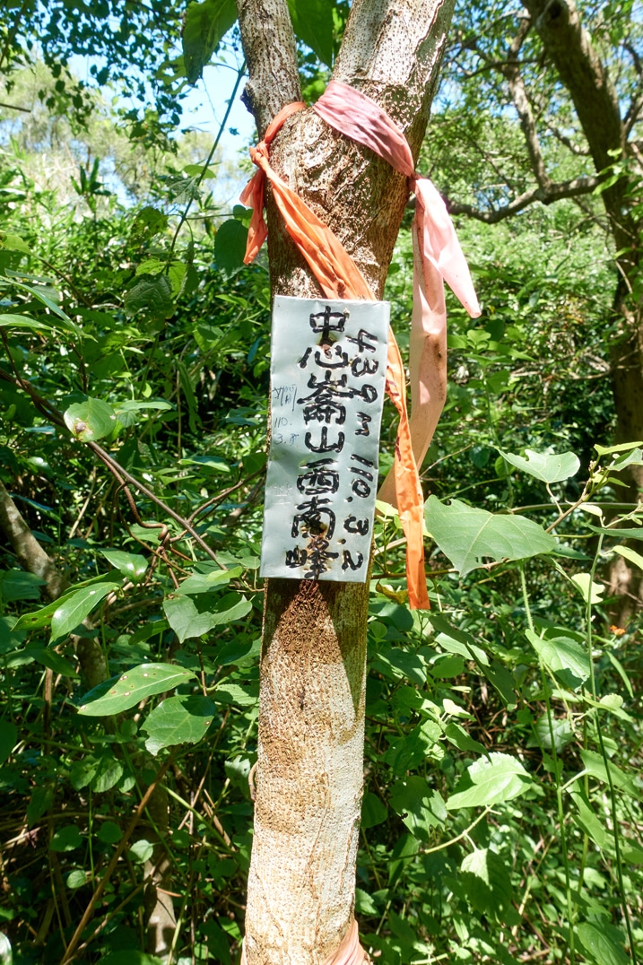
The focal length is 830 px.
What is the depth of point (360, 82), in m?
0.667
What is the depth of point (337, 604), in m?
0.656
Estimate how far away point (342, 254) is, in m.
0.655
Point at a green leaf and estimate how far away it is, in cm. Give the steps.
Pixel: (482, 534)
Endpoints: (426, 523), (555, 547)
Size in pixels = √((555 − 426)² + (547 − 523)²) = 131 px
Actual size ≈ 10.3 cm
Depth = focal length × actual size ÷ size in pixels = 830 × 10.3 ÷ 131 = 65.3 cm
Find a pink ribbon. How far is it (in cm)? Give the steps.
Pixel: (426, 259)
Endpoints: (365, 94), (420, 465)
Size in pixels = √((420 − 365)² + (465 − 94)²) = 375 px
Actual size ≈ 34.7 cm
Depth = focal length × actual size ÷ size in pixels = 830 × 34.7 ÷ 375 = 76.8 cm
